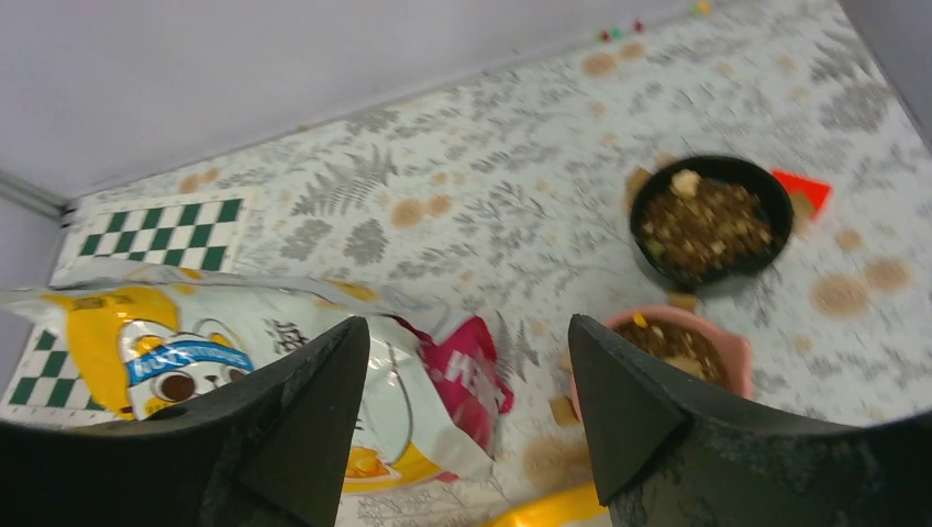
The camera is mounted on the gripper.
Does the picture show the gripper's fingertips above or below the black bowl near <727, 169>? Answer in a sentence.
In the picture, the gripper's fingertips are below the black bowl near <727, 169>.
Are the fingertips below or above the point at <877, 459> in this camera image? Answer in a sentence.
In the camera image, the fingertips are above the point at <877, 459>.
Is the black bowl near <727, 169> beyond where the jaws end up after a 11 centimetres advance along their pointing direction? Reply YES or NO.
YES
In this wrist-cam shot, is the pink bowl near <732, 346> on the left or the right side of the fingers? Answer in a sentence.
With respect to the fingers, the pink bowl near <732, 346> is located on the right.
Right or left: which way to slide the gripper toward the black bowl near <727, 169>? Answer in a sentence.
The lateral correction needed for the black bowl near <727, 169> is to the right.
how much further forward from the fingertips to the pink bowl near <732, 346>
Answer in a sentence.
Along the gripper's pointing direction, the pink bowl near <732, 346> lies ahead of the fingertips by 9.6 centimetres.
